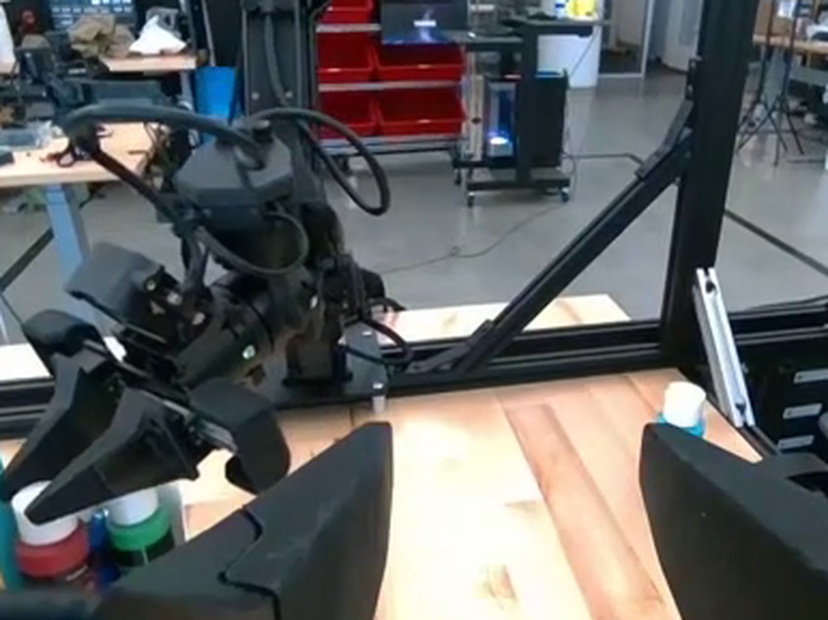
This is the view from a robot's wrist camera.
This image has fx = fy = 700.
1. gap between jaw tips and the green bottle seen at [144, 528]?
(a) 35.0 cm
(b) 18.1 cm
(a)
